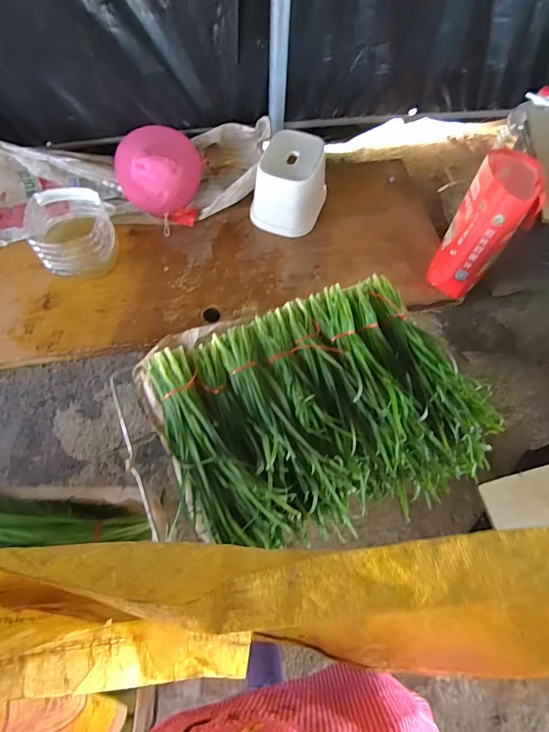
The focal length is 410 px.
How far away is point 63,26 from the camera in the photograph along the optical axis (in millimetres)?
1226

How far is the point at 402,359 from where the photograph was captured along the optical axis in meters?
0.945

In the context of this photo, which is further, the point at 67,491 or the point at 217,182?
the point at 217,182

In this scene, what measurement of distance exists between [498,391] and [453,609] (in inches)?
43.67

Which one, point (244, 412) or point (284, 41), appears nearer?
point (244, 412)

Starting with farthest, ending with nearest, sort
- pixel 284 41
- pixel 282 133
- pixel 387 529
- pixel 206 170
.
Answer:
1. pixel 206 170
2. pixel 282 133
3. pixel 284 41
4. pixel 387 529

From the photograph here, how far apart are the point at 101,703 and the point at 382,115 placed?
76.44 inches

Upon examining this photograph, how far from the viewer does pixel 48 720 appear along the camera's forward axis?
472 mm

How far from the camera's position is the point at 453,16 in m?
1.374

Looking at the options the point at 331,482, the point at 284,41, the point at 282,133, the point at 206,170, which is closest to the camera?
the point at 331,482

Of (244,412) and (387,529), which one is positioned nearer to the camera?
(244,412)

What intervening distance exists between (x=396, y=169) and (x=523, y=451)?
4.157 ft

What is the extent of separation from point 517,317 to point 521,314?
0.050 feet

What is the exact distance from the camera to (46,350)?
4.505ft

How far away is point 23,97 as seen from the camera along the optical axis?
1374mm

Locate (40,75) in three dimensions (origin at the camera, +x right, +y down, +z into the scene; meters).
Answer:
(-0.755, -0.935, 1.329)

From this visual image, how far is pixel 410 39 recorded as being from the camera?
142.9cm

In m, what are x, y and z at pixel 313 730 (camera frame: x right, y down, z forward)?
(0.039, 0.363, 0.411)

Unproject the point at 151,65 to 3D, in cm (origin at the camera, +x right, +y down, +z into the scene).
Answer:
(-40.2, -97.9, 134.4)

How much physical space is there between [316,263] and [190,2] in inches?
33.93

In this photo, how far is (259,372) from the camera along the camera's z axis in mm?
932

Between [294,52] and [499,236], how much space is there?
3.059 ft

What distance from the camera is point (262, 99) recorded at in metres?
1.504
